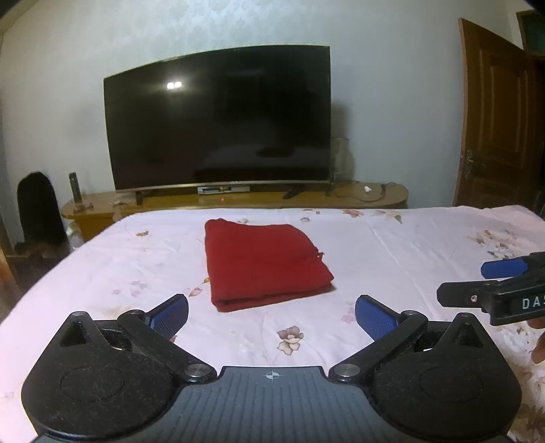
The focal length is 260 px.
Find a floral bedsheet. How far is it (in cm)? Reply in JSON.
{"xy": [409, 245], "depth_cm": 59.8}
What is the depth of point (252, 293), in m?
0.413
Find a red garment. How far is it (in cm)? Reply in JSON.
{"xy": [262, 262], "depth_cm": 47.6}
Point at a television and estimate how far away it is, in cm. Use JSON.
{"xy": [218, 119], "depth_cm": 110.0}
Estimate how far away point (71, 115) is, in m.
1.247
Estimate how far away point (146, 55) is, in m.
1.132
